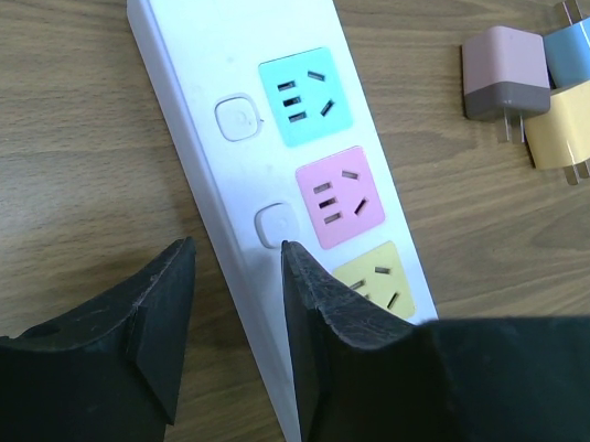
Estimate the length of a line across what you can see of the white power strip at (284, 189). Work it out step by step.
Real span ≈ 8.0 cm
Endpoints: (203, 219), (383, 154)
Span in the image = sqrt((383 - 203)^2 + (219 - 154)^2) = 191 px
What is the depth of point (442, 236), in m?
0.232
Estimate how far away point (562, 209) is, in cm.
27.3
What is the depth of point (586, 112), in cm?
24.5
